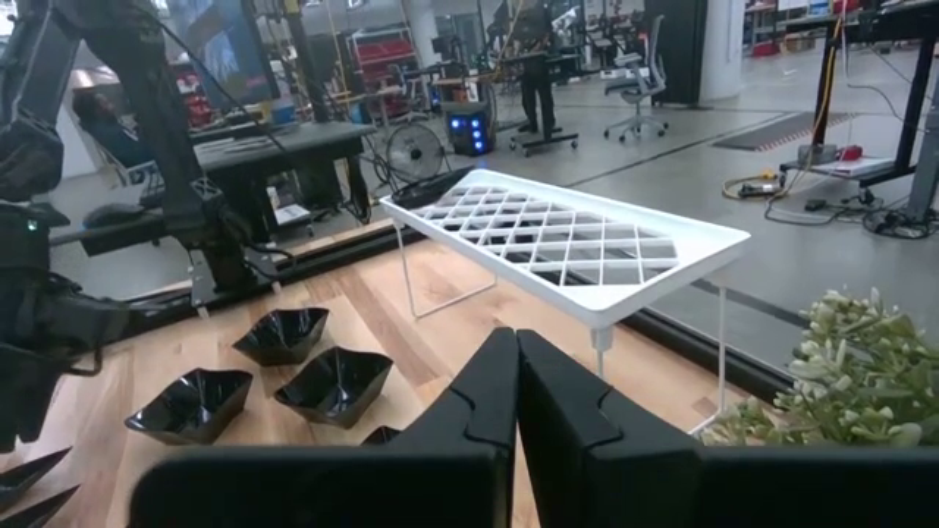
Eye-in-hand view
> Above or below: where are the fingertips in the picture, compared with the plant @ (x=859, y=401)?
above
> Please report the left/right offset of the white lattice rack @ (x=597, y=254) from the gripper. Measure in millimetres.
81 millimetres to the right
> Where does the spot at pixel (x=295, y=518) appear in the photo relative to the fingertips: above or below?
below
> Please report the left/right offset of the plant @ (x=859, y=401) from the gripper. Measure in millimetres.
101 millimetres to the right
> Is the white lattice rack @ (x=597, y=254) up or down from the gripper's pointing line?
down
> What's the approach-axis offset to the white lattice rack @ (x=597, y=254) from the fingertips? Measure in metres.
0.228 metres
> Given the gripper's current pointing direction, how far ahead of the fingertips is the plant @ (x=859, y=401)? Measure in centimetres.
1.7 centimetres
